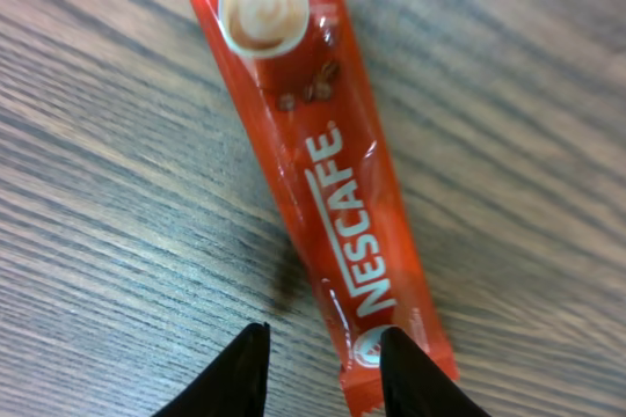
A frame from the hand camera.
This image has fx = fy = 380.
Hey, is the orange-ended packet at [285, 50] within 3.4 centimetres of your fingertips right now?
no
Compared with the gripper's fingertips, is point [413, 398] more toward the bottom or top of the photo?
bottom
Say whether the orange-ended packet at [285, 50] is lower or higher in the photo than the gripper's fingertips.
higher
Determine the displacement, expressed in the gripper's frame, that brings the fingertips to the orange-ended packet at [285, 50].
left by 0.8 centimetres, then up by 6.8 centimetres, then forward by 1.1 centimetres
